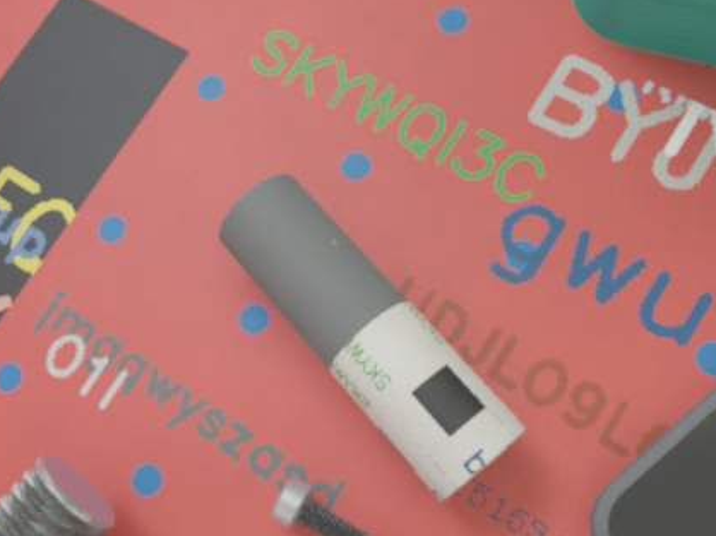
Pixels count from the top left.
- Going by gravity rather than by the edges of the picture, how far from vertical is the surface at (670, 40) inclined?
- 0°.
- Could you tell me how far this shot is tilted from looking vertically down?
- 17°.
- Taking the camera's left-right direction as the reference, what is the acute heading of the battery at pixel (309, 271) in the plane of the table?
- 50°.
